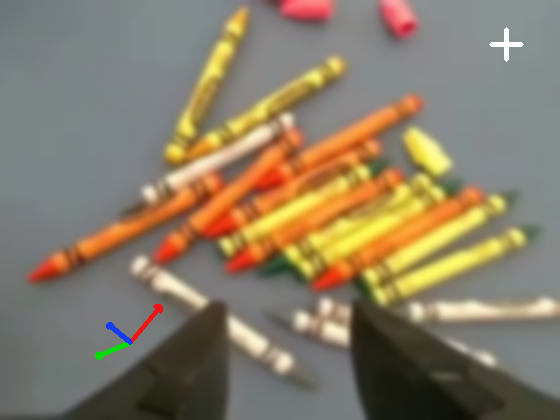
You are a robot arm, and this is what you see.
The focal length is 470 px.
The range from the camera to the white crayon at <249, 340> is 19.2 centimeters.
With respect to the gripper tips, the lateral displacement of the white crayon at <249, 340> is 1.0 centimeters left.
